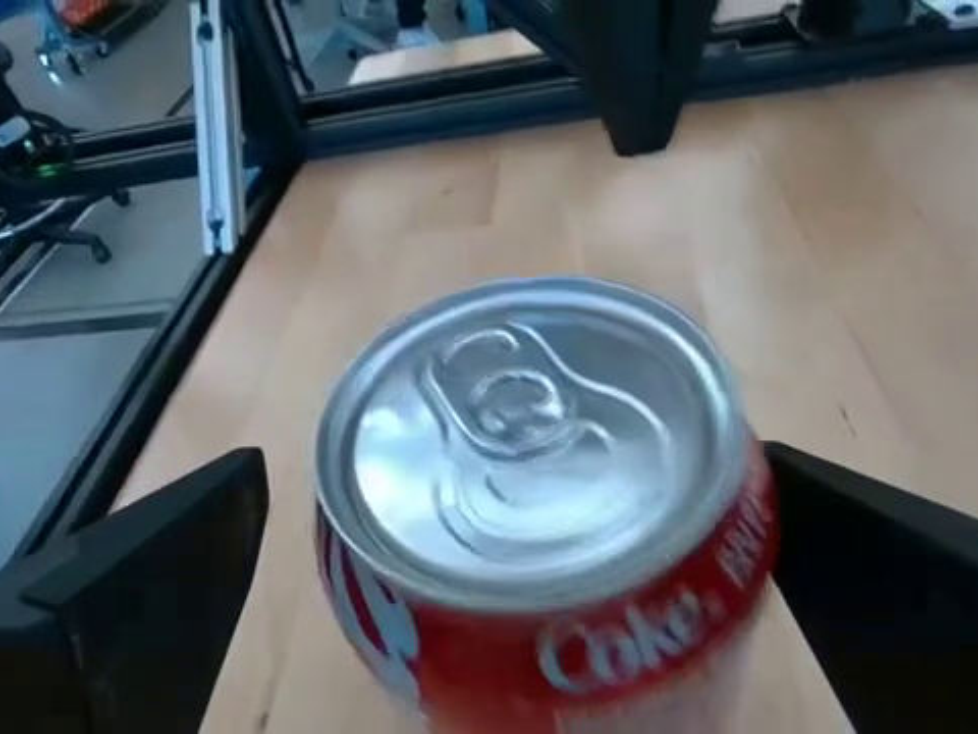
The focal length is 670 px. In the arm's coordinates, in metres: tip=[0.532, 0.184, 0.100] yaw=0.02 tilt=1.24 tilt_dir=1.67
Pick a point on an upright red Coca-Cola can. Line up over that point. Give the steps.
Upright red Coca-Cola can: at (545, 512)
Spot straight below the gripper: (503, 483)
Offset right in the image ≈ 0.007 m
Offset up in the image ≈ -0.021 m
Image right, in the arm's axes = (cos(yaw), sin(yaw)) = (cos(0.02), sin(0.02)) = (1.000, 0.020)
Image up, in the arm's axes = (-sin(yaw), cos(yaw)) = (-0.020, 1.000)
Move = offset right × image right + offset up × image up = 0.007 × (1.000, 0.020) + (-0.021) × (-0.020, 1.000) = (0.007, -0.021) m
Target = tip + move = (0.532, 0.184) + (0.007, -0.021) = (0.539, 0.163) m
Distance to move = √(0.007² + (-0.021)²) = 0.022 m
Lined up to begin with (within 0.02 m)? 0.022 ≥ 0.02, so no
